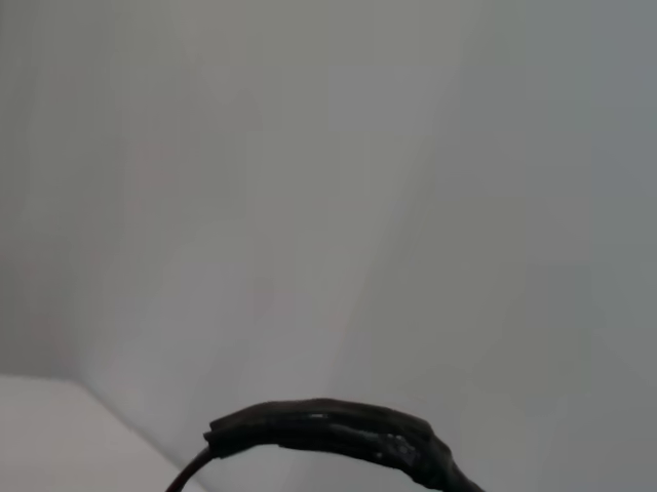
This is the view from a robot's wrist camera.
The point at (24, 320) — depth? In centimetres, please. Roughly 97.2 centimetres
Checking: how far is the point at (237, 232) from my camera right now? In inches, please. Roughly 27.2 inches
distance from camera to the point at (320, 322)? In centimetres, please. Roughly 59.6 centimetres
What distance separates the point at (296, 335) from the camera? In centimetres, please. Roughly 61.3 centimetres
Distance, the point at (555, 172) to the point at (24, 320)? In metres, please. Roughly 0.835 metres
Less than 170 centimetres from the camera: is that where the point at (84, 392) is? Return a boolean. True
